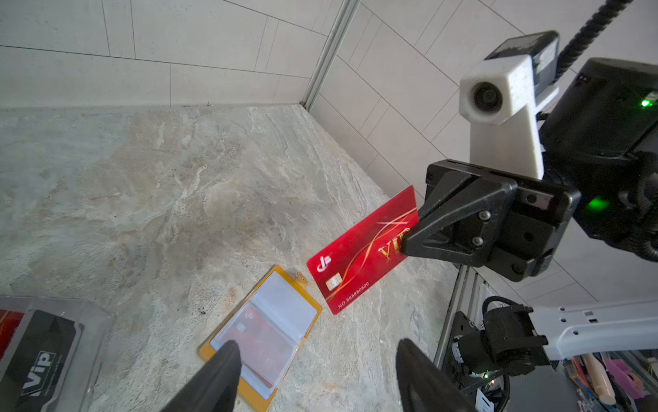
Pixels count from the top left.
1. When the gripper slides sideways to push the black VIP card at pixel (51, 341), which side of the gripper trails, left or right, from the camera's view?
right
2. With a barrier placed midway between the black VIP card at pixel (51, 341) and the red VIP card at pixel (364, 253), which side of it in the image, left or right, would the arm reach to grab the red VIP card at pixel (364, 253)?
right
